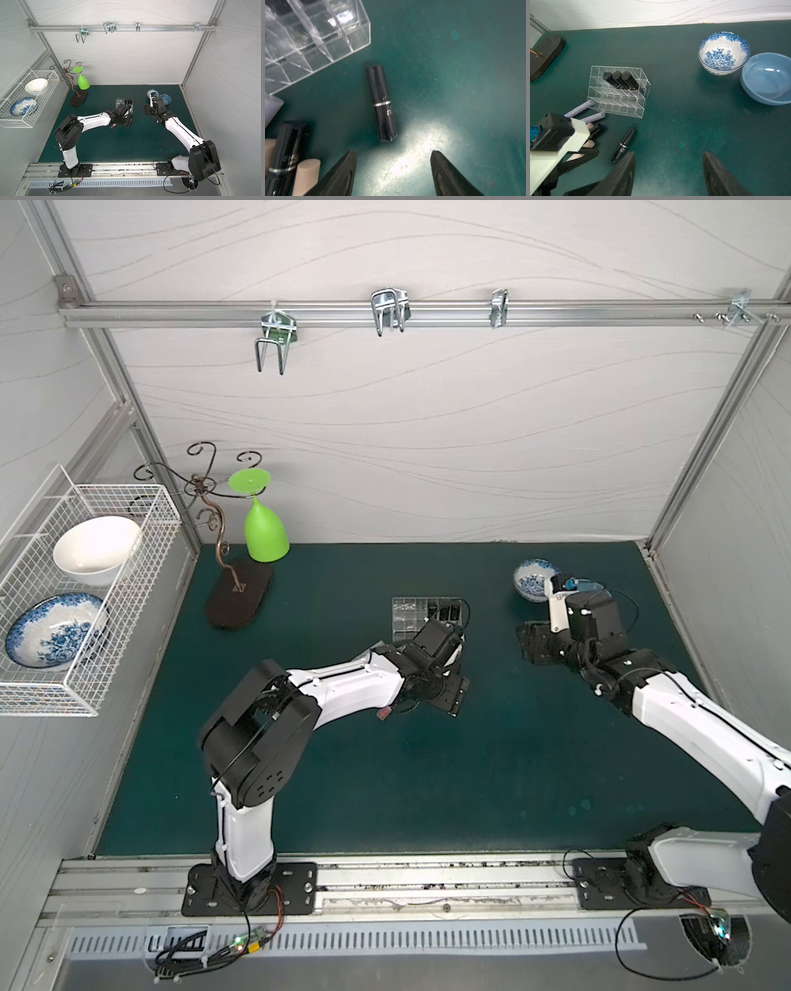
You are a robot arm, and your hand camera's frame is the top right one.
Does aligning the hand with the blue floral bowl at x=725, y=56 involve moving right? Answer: yes
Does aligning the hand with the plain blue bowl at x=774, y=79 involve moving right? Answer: yes
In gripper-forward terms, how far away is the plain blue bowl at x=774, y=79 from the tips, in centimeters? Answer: 19.5cm
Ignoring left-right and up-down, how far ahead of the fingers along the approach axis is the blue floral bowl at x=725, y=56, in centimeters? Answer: 25.9cm
